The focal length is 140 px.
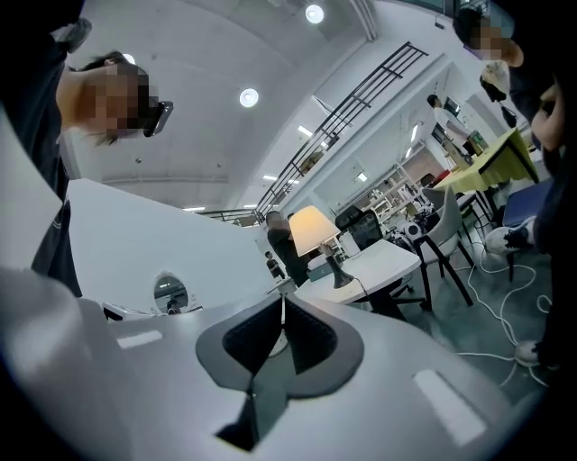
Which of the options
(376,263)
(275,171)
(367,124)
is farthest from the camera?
(275,171)

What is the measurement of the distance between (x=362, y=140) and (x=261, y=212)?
13.978 feet

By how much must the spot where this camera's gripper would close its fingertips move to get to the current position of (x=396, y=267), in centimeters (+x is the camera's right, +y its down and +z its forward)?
(34.3, 6.9, 23.4)

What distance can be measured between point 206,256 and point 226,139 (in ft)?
13.624

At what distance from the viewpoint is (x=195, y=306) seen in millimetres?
1482

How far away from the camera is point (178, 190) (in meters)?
4.959

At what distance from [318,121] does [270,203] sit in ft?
12.438

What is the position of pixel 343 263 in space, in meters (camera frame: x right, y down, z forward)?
(0.423, 0.258, 0.932)

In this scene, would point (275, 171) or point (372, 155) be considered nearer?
point (372, 155)

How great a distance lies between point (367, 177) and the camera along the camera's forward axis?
412.7 centimetres

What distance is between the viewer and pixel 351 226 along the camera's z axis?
1.467 m

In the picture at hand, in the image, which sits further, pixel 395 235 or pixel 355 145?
pixel 355 145

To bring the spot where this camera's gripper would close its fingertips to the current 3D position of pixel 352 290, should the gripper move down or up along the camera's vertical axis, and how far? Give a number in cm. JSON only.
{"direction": "down", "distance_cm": 15.7}

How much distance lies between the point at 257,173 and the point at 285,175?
5.773 ft

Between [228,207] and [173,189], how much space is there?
284.1cm

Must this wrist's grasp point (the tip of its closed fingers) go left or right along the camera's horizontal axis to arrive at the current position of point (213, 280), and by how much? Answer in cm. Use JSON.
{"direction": "left", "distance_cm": 109.5}

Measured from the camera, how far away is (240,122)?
3.675 m

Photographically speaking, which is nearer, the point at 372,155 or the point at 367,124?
the point at 367,124

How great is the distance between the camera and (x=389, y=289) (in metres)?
0.763

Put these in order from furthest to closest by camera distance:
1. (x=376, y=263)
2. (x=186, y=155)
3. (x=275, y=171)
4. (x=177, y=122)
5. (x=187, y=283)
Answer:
(x=275, y=171), (x=186, y=155), (x=177, y=122), (x=187, y=283), (x=376, y=263)

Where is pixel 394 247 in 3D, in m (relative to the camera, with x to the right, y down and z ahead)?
(0.493, 0.087, 0.521)

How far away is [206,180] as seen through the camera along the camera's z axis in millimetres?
5232

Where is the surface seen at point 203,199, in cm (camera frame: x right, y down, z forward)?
(-400.7, -139.3, 600.3)

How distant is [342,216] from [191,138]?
516.0cm

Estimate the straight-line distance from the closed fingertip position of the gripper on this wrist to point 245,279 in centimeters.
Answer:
236.8

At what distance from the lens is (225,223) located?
259.2 centimetres

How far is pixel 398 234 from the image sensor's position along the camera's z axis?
6.309 feet
